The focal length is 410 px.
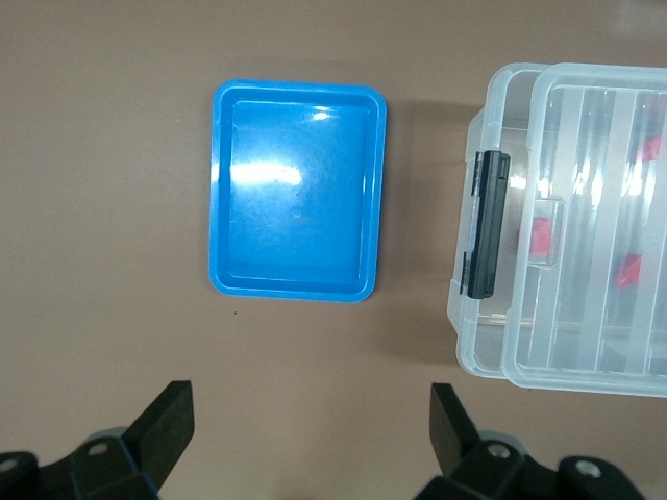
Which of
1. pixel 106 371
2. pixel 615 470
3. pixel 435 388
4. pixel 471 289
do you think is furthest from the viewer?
pixel 106 371

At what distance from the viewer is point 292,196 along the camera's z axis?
2.133ft

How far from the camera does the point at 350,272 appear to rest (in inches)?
26.17

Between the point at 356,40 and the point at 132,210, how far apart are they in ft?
1.471

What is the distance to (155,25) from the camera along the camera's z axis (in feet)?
2.034

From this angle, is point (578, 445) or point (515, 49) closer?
point (515, 49)

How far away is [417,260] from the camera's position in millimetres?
662

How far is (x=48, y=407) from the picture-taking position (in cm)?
69.6

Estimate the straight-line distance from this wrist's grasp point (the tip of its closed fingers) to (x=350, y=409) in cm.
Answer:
56.9

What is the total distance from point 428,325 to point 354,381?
0.518 feet

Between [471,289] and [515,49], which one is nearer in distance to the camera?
[471,289]

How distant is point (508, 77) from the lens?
0.466 m

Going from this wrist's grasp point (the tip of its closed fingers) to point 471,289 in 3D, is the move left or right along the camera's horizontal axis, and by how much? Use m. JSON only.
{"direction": "right", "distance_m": 0.175}

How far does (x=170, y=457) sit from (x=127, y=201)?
613mm

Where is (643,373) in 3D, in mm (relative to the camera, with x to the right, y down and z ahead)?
(396, 154, 517)

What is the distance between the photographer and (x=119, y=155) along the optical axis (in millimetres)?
644

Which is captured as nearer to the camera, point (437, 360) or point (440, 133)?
point (440, 133)

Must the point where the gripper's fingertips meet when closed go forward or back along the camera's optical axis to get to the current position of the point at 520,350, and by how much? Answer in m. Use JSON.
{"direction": "forward", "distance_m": 0.355}

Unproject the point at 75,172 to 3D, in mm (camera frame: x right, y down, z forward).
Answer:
(-422, -133, 647)

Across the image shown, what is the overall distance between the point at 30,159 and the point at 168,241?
0.254 metres

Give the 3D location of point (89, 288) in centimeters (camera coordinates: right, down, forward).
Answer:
(-41.4, 5.6, 67.0)

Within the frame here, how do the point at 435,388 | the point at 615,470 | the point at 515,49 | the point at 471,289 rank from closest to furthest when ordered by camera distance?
the point at 615,470 → the point at 435,388 → the point at 471,289 → the point at 515,49

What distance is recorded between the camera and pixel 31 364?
68.7 centimetres

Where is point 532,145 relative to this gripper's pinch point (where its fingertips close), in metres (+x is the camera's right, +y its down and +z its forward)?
(0.247, -0.194, 0.322)

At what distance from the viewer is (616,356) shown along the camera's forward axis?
0.523m

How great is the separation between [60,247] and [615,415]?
0.981 meters

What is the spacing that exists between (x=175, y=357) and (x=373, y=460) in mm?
387
